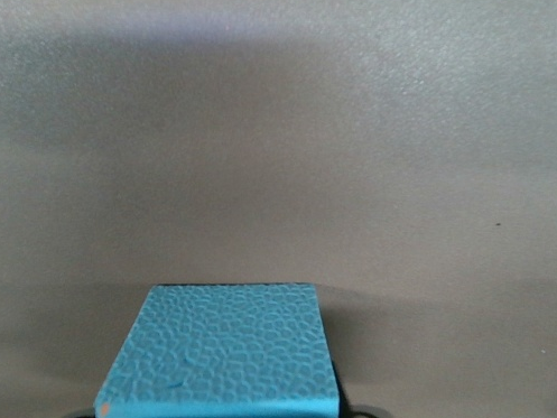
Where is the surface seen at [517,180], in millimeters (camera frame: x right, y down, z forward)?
(78, -9, 145)

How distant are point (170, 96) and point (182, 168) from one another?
0.076 feet

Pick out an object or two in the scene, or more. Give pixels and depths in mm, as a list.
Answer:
- light blue block (220, 370): 113 mm

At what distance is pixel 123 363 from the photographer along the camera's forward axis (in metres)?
0.115

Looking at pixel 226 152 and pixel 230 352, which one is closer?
pixel 230 352

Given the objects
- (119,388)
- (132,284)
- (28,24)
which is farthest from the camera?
(132,284)

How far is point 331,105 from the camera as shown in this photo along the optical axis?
138mm

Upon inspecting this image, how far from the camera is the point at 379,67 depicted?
0.134 m

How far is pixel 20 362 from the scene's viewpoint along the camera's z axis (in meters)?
0.165

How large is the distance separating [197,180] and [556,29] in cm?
11.8

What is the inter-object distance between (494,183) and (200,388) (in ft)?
0.368

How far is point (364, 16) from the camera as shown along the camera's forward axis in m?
0.130

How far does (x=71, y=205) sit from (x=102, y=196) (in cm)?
1.2

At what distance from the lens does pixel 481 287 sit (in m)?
0.156

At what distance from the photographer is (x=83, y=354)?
0.536 ft

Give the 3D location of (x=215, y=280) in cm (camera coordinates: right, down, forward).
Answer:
(-2.3, 2.6, 15.5)

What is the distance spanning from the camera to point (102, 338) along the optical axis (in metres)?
0.162

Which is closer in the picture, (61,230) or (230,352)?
(230,352)
